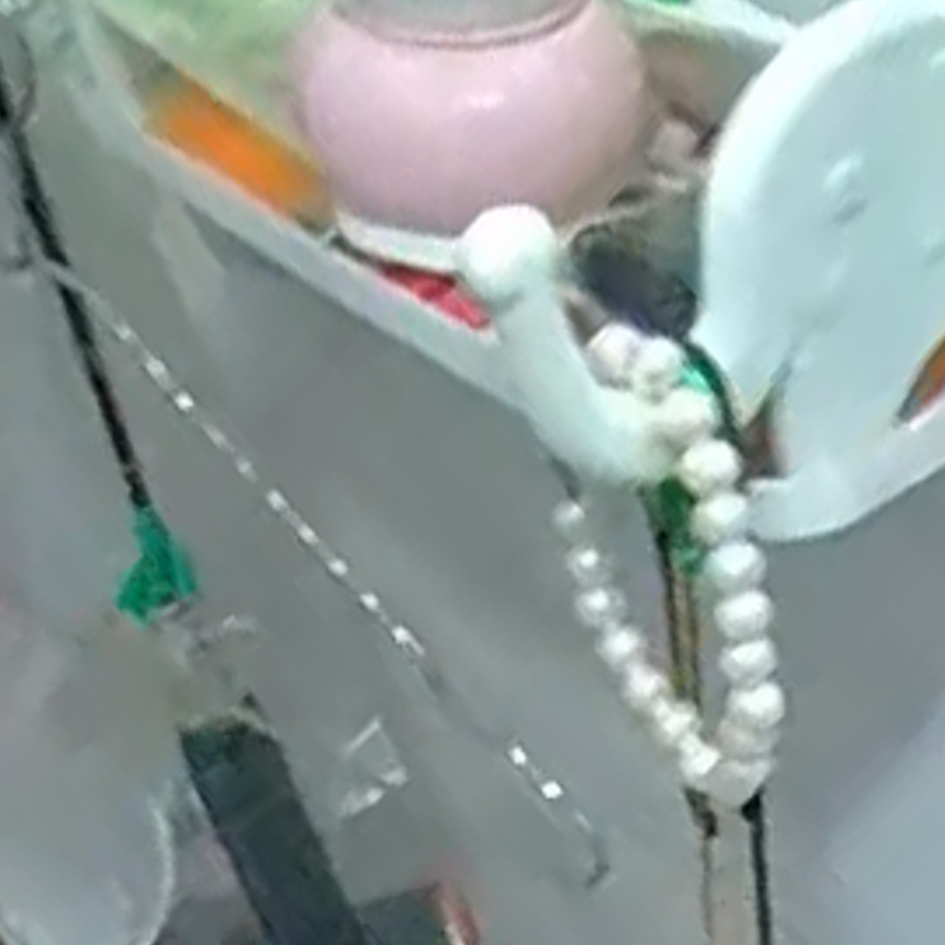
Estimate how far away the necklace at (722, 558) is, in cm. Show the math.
Opposite edges: (610, 325), (722, 810)
Physical size ≈ 8.9 cm
Apparent size = √((722 − 610)² + (810 − 325)²) = 498 px
Focal length ≈ 2060 px
Distance = focal length × physical size / apparent size = 2060 × 8.9 / 498 = 36.8 cm
